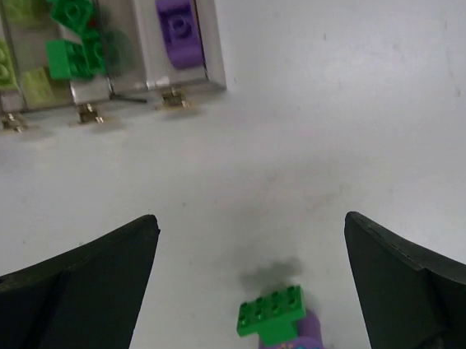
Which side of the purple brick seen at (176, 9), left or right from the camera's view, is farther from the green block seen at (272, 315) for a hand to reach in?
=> left
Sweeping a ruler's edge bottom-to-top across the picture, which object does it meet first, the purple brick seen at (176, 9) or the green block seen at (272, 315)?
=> the green block
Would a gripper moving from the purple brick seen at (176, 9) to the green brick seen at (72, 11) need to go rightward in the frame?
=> no
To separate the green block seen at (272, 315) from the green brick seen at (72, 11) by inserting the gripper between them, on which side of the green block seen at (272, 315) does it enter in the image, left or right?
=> left
